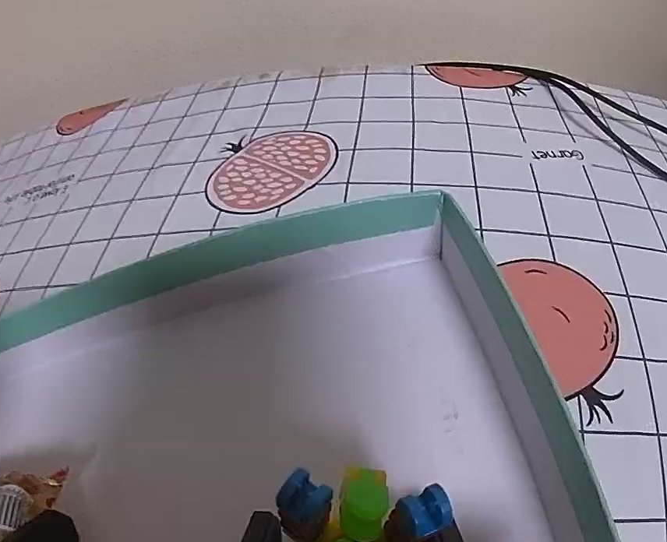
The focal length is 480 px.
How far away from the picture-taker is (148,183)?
0.828ft

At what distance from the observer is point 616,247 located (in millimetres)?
181

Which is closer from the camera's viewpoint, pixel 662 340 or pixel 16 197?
pixel 662 340

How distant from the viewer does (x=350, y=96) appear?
0.926ft

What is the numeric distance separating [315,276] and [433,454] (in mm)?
78

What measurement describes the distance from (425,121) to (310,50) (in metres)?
0.132

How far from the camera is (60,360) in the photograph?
17.1 centimetres

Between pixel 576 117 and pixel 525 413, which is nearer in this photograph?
pixel 525 413

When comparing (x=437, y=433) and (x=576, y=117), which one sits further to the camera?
(x=576, y=117)

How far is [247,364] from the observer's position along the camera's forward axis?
0.158 metres

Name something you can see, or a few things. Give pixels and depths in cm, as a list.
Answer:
- packet [11, 498]: 11.1 cm

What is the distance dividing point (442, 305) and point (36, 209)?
0.837ft

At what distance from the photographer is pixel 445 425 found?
13.5 cm

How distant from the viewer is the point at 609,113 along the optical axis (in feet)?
0.830

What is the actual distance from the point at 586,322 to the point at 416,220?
7.2 cm

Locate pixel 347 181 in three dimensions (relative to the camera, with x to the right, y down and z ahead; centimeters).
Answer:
(0.6, -4.3, 22.4)

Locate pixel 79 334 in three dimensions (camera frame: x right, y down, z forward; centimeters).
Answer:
(-10.0, 2.0, 16.9)

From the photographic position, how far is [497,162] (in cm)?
22.4
